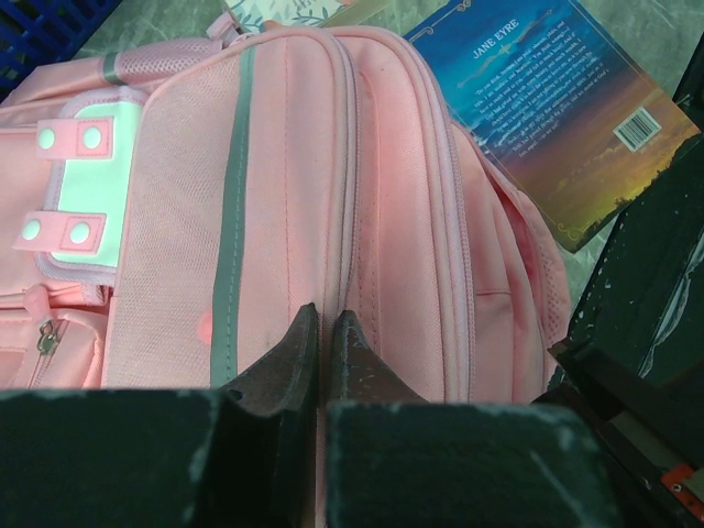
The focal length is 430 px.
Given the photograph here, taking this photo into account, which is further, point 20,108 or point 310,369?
point 20,108

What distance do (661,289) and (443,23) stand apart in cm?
27.5

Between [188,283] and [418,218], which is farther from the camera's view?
[188,283]

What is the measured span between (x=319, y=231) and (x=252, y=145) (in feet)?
0.181

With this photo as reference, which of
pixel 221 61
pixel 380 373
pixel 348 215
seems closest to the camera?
pixel 380 373

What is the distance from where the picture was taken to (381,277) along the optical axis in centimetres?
14.8

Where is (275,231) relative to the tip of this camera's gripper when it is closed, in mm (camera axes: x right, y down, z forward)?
(-22, -31, 10)

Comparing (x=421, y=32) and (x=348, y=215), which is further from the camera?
(x=421, y=32)

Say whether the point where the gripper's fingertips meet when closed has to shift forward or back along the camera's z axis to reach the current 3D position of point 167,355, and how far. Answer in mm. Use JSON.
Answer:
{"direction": "forward", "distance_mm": 23}

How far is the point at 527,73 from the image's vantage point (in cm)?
31.9

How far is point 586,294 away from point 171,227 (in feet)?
1.036

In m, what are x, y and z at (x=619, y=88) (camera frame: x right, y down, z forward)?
(0.169, -0.112, 0.267)

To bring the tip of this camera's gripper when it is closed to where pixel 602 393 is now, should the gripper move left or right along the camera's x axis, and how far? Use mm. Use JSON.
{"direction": "right", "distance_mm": 94}

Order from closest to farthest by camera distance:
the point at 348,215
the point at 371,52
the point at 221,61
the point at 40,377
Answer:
the point at 348,215 → the point at 371,52 → the point at 221,61 → the point at 40,377

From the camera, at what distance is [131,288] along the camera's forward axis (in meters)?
0.185

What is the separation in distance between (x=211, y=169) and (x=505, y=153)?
0.720 feet

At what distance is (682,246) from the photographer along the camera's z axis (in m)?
0.345

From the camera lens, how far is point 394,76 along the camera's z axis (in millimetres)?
161

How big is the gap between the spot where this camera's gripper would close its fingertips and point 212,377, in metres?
0.052

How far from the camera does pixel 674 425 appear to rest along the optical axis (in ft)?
0.408

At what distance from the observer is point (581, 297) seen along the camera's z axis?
1.137ft

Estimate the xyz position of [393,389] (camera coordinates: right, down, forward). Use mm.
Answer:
(8, 23, 80)

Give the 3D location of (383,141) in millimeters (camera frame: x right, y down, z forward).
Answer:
(12, -46, 158)

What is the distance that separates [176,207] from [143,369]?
0.069 metres

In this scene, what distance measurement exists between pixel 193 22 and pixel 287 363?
0.376 metres

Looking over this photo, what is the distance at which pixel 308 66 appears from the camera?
0.168 m

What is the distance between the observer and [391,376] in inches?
3.42
